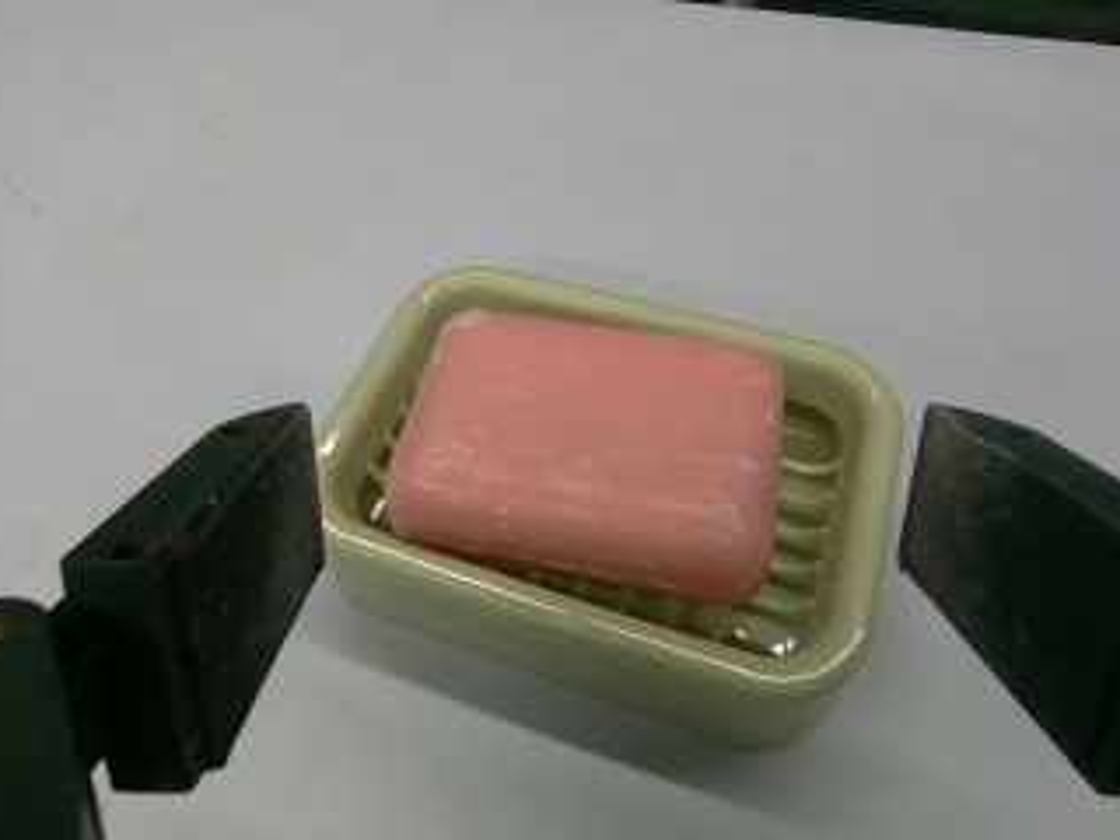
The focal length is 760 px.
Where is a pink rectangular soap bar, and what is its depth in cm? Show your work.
Location: (589, 449)
Opposite edges: (412, 413), (780, 484)
Span in the image = sqrt((780 - 412)**2 + (484 - 413)**2) = 375 px
True span ~ 7.4 cm
Distance = focal length * true span / span in the image = 760 * 7.4 / 375 = 15.0 cm
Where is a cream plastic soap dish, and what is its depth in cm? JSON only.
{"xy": [603, 659], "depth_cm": 14.8}
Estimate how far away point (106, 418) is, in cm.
21.8
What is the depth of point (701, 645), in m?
0.14
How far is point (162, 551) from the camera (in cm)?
6.5
